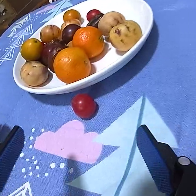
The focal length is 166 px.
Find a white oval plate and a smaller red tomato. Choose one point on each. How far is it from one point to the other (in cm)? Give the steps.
White oval plate: at (142, 13), depth ≈ 23.8 cm
Smaller red tomato: at (84, 105), depth ≈ 18.0 cm
Gap across the image ≈ 16.7 cm
Depth gap = 23.8 - 18.0 = 5.8 cm
Straight-line distance = √(gap across the image² + depth gap²) = √(16.7² + 5.8²) = 17.7 cm
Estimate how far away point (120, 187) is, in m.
0.125
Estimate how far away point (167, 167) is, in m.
0.065
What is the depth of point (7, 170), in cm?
7.9
